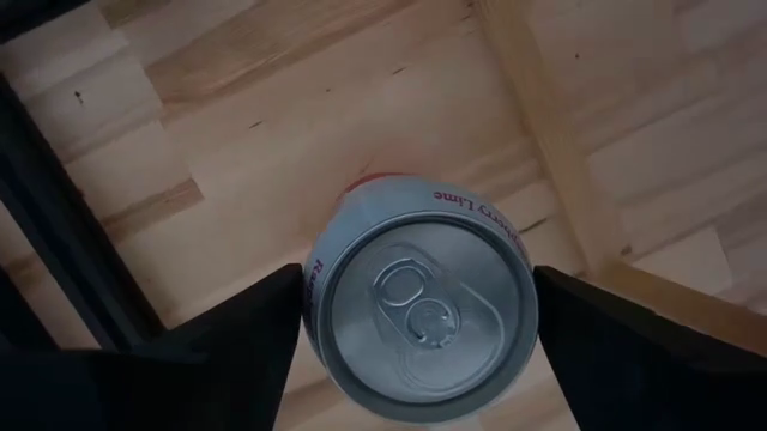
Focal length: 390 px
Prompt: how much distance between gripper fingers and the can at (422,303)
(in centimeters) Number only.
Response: 1.6

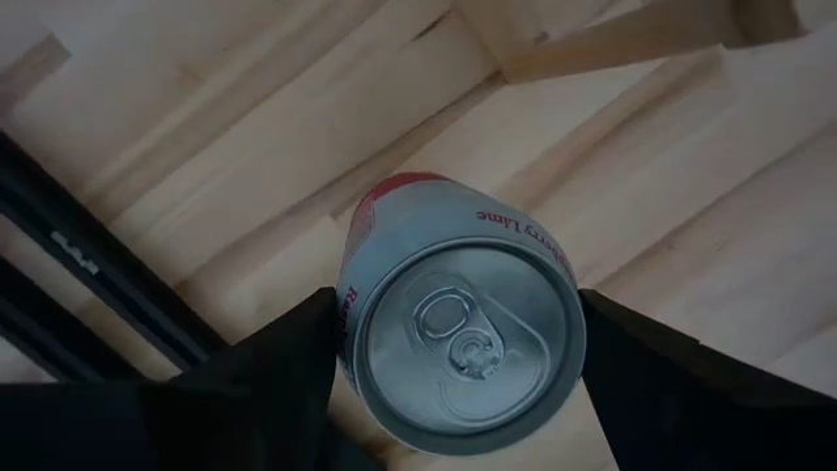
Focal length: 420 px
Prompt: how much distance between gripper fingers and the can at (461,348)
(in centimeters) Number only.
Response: 1.6

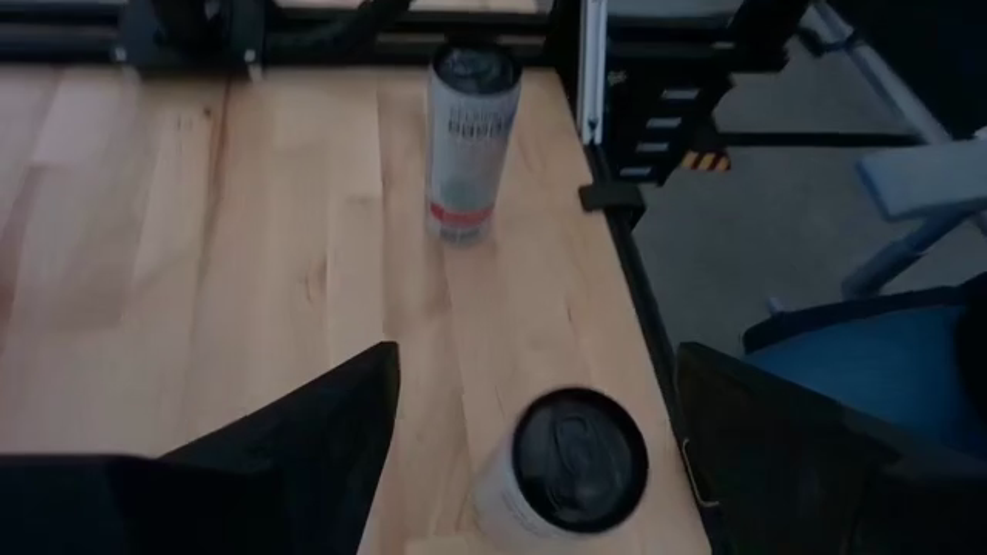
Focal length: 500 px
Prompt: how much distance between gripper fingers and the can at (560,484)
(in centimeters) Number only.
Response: 9.3

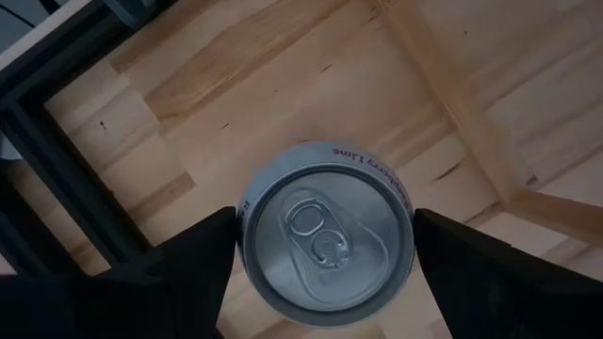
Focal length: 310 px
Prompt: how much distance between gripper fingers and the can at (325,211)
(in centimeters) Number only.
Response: 1.6

